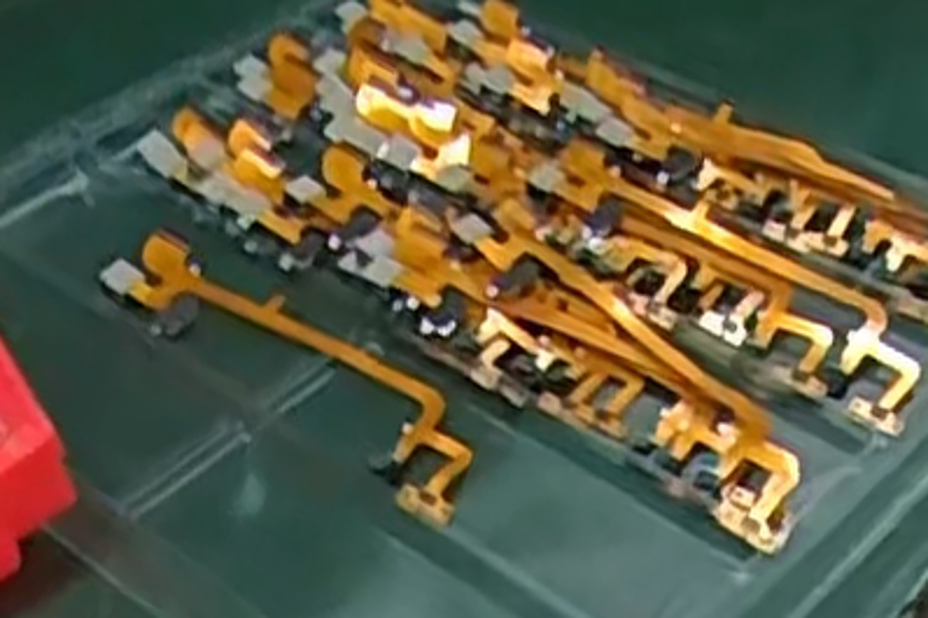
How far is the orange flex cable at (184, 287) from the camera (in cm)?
38.8
